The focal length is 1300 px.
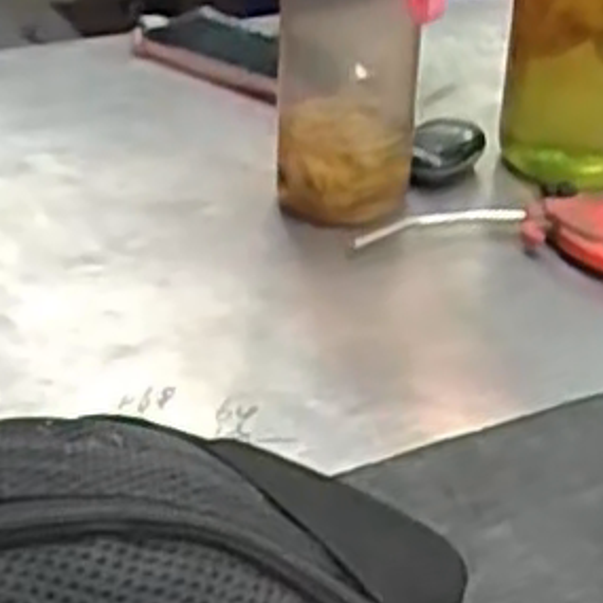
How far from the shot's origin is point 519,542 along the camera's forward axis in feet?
1.52

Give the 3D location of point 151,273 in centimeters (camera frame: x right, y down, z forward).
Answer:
(-7.2, -1.3, 61.9)

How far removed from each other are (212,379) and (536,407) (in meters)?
0.14

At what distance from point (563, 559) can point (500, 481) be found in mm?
46

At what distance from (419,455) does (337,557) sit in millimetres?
140

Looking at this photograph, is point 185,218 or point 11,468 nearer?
point 11,468

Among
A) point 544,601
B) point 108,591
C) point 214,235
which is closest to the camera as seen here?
point 108,591

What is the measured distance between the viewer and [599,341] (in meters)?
0.57

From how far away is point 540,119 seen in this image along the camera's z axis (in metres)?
0.73

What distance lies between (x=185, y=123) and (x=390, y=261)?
195 mm

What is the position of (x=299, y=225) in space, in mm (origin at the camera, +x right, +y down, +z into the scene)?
(-1, -39, 653)

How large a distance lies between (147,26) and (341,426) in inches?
16.94

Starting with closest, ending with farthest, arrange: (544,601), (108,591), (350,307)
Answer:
1. (108,591)
2. (544,601)
3. (350,307)

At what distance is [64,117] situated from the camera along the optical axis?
75.2cm

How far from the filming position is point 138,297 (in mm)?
601

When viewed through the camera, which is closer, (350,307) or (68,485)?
(68,485)

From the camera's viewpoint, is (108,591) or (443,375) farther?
(443,375)

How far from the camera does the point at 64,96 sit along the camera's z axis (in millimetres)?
766

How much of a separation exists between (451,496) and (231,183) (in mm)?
276

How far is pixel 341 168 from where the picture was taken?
650mm

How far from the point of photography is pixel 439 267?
63.3 cm

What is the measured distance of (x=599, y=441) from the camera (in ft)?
1.68

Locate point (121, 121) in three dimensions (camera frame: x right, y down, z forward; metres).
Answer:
(-0.105, -0.106, 0.758)
